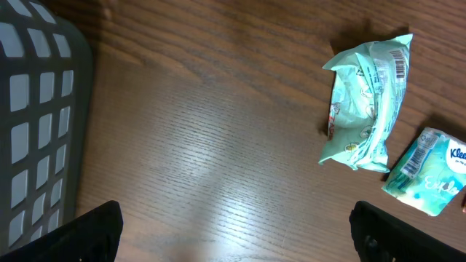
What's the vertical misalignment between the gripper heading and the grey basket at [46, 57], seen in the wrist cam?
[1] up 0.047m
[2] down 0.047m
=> [1]
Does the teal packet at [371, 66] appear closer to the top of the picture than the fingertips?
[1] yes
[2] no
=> [1]
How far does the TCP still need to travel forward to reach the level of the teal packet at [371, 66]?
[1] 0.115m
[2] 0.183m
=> [1]
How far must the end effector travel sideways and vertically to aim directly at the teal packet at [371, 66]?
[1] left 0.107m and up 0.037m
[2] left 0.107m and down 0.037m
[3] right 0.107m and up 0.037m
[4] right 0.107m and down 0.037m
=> [3]
